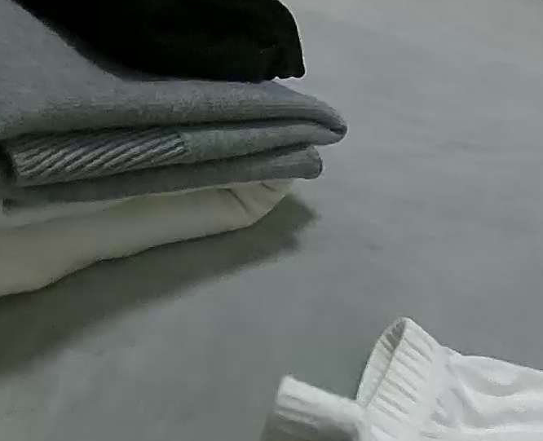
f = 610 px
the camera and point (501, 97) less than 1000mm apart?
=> yep
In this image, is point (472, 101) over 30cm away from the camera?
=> yep
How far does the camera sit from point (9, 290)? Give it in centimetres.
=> approx. 22.3cm
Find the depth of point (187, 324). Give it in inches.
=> approx. 9.8in
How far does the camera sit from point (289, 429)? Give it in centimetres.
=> approx. 15.1cm
